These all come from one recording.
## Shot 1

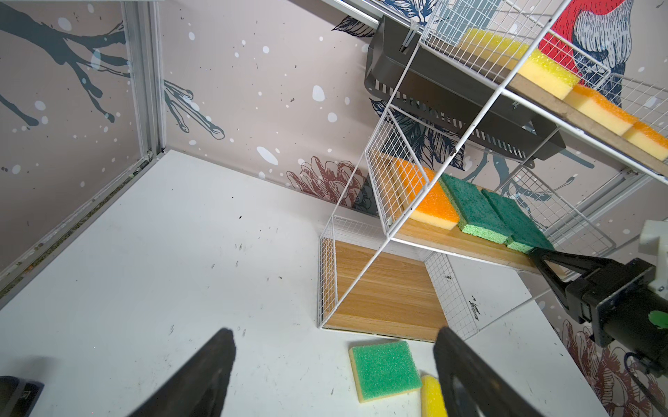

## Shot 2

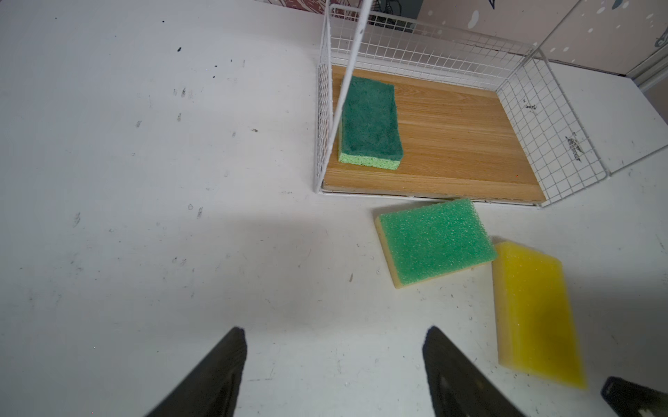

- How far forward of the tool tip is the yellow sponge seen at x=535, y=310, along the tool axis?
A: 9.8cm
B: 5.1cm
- A
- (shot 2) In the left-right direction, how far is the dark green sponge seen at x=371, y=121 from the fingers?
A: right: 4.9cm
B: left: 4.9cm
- A
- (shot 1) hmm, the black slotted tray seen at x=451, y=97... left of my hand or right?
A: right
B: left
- A
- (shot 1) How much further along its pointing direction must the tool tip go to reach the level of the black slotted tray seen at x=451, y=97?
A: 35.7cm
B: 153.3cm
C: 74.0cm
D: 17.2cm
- A
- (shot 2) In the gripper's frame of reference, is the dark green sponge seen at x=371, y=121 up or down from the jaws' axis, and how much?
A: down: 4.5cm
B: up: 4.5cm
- B
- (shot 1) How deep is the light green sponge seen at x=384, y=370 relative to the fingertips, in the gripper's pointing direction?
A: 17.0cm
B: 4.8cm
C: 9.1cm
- A
